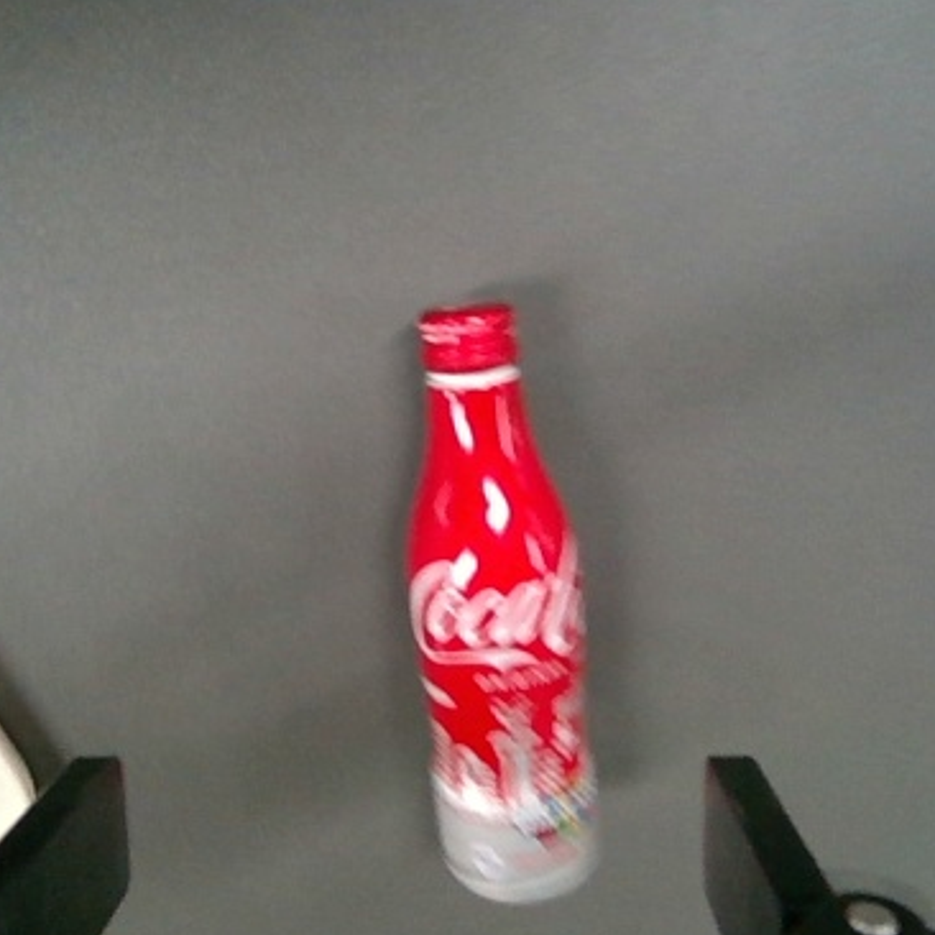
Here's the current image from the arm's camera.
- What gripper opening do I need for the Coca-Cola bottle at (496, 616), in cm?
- About 5.0 centimeters.
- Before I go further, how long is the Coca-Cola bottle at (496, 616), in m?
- About 0.181 meters.
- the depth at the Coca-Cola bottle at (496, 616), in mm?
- About 277 millimeters.
